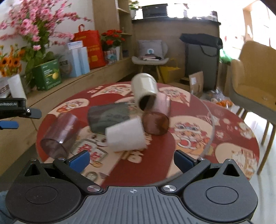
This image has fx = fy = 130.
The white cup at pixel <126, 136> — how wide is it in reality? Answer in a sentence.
A grasp on the white cup at pixel <126, 136> requires a jaw opening of about 7 centimeters.

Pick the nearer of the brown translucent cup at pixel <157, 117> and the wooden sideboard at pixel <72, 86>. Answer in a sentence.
Of the brown translucent cup at pixel <157, 117> and the wooden sideboard at pixel <72, 86>, the shallower in depth is the brown translucent cup.

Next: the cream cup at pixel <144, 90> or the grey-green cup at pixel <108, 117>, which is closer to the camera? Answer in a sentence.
Between the cream cup at pixel <144, 90> and the grey-green cup at pixel <108, 117>, the one more in the foreground is the grey-green cup.

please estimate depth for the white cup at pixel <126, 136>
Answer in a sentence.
In this image, the depth of the white cup at pixel <126, 136> is roughly 22 centimeters.

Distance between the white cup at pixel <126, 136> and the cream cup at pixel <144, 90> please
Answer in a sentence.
A straight line from the white cup at pixel <126, 136> to the cream cup at pixel <144, 90> would be 16 centimeters long.

